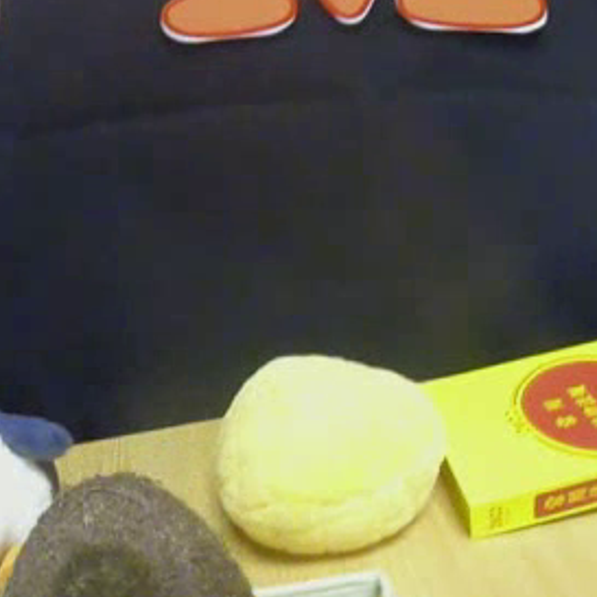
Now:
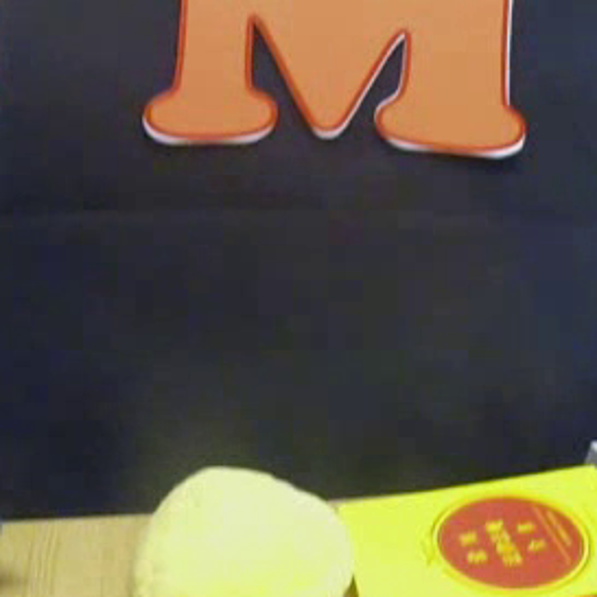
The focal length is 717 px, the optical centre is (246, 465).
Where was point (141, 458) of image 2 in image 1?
[199, 364]
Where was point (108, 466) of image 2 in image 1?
[167, 376]
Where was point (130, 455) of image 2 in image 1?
[188, 363]
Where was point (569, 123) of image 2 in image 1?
[587, 0]
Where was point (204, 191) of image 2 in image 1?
[230, 90]
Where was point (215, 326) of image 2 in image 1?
[261, 223]
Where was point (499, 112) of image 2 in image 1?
out of view
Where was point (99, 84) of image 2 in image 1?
out of view
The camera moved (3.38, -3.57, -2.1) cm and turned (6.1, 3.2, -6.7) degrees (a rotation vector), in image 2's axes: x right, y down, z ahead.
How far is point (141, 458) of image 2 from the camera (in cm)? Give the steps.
In image 1: (199, 364)
Lens distortion: too large to triangulate
Depth ≈ 76.8 cm
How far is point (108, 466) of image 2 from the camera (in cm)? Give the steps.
In image 1: (167, 376)
Lens distortion: too large to triangulate
Depth ≈ 77.3 cm
